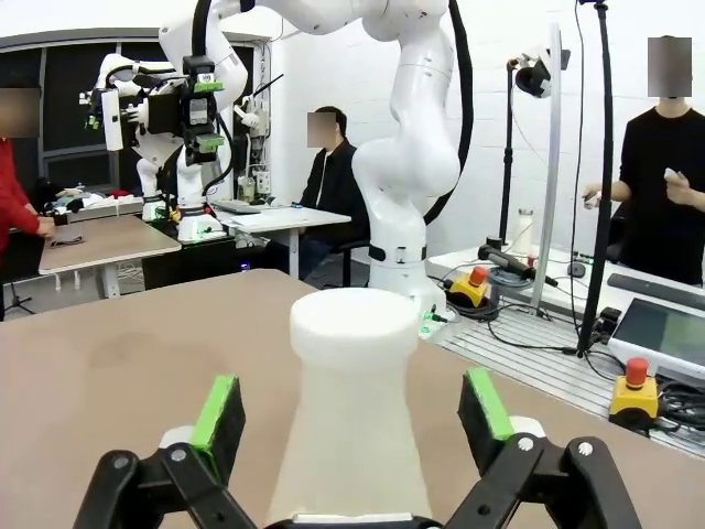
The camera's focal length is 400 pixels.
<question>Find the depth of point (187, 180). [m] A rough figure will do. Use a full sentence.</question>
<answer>In this image, the depth of point (187, 180) is roughly 1.6 m.</answer>
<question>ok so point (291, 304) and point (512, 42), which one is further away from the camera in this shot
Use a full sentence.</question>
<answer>Comparing point (291, 304) with point (512, 42), the object at greater depth is point (512, 42).</answer>
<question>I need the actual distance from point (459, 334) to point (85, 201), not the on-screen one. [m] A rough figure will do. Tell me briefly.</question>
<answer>As the crow flies, point (459, 334) to point (85, 201) is 3.6 m.</answer>
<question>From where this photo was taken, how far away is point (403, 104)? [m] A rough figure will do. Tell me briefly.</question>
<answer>The camera depth at point (403, 104) is 0.7 m.</answer>
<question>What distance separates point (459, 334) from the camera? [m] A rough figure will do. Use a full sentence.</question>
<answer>The distance from the camera to point (459, 334) comes out to 0.8 m.</answer>
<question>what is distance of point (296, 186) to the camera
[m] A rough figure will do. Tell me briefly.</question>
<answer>From the lens, point (296, 186) is about 4.5 m away.</answer>
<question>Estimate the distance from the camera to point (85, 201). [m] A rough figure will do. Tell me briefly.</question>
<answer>Along the camera's viewing axis, point (85, 201) is 3.1 m out.</answer>
